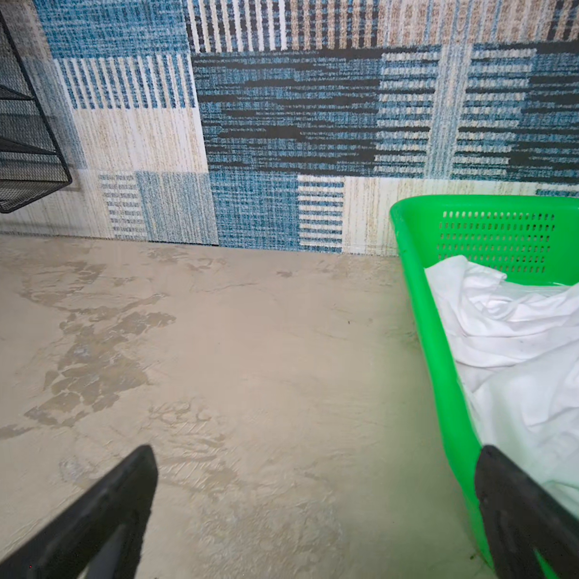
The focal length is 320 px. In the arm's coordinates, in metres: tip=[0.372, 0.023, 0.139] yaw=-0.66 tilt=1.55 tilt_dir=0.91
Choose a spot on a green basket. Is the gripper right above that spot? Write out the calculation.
Green basket: at (511, 205)
Where the gripper would land: below the picture
Offset right in the picture ≈ 0.234 m
Offset up in the picture ≈ 0.315 m
Picture right, in the arm's axes = (cos(yaw), sin(yaw)) = (cos(-0.66), sin(-0.66)) = (0.790, -0.613)
Picture up, in the arm's axes = (-sin(yaw), cos(yaw)) = (0.613, 0.790)
Move = offset right * picture right + offset up * picture up = 0.234 * (0.790, -0.613) + 0.315 * (0.613, 0.790) = (0.378, 0.105) m
New position = tip + move = (0.372, 0.023) + (0.378, 0.105) = (0.750, 0.128) m
Distance to move = sqrt(0.378^2 + 0.105^2) = 0.392 m
Lined up (within 0.02 m)? 0.392 >= 0.02, so no
